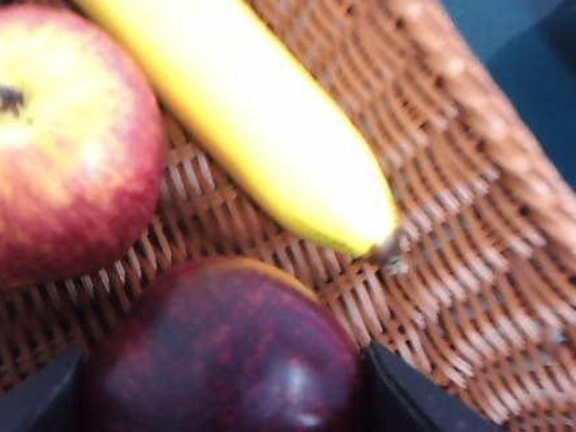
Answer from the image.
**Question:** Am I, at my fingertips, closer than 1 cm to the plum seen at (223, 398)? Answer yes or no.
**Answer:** no

